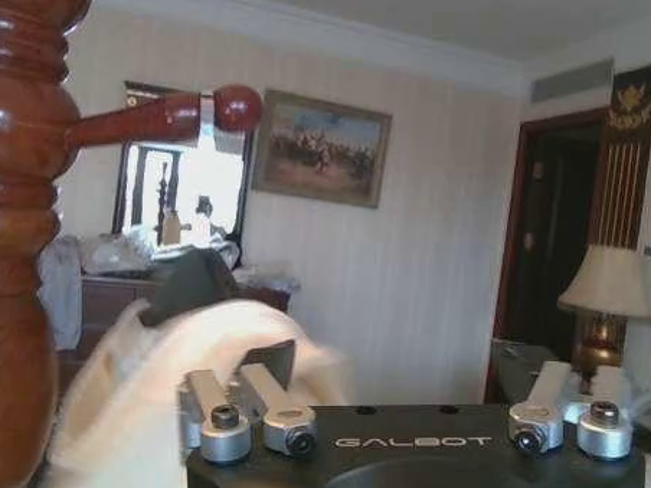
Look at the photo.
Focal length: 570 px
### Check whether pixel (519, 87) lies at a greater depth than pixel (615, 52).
Yes.

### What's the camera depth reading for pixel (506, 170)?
12.7 feet.

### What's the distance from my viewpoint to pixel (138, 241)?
10.1 feet.

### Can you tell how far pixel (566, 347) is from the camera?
12.1 feet.

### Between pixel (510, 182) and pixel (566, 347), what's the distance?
3.9 feet.

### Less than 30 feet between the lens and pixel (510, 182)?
Yes.

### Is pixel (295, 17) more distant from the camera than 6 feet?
Yes.

